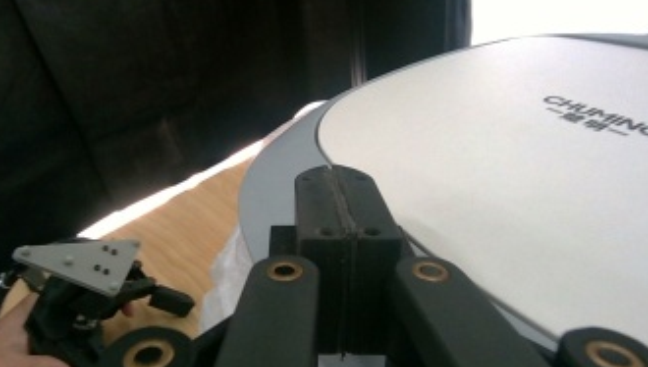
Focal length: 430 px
Distance of the spot at x=14, y=146 from the lens (cm)?
103.2 cm
Distance of the spot at x=24, y=205 from the lens (cm)?
110.1 cm
Distance of the spot at x=238, y=22 from the lens (cm)?
131.3 cm
